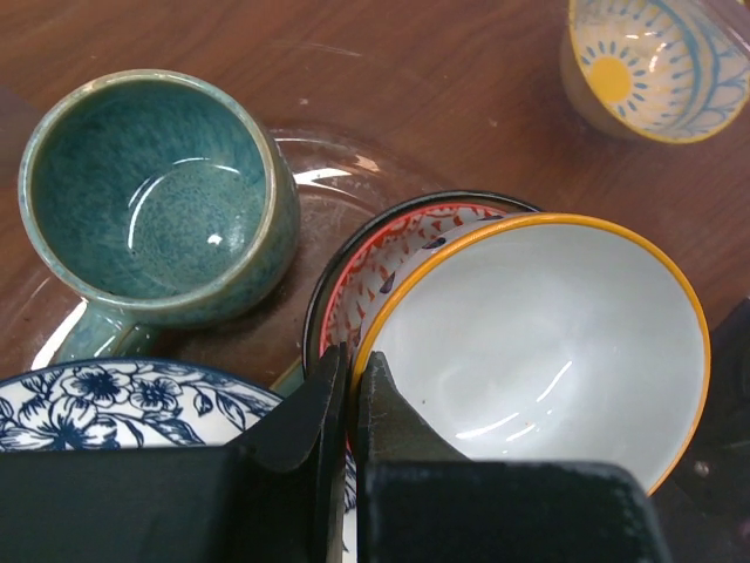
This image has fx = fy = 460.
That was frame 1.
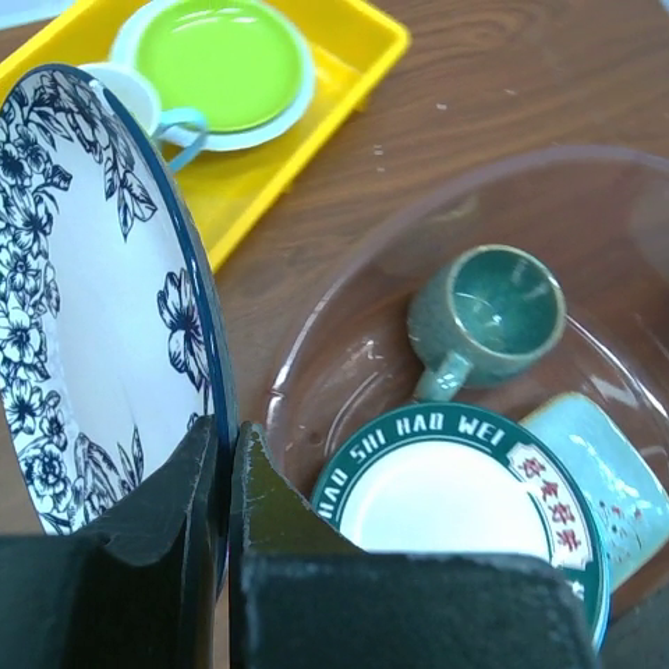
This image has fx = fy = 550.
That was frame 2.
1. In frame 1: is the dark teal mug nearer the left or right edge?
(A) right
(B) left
(B)
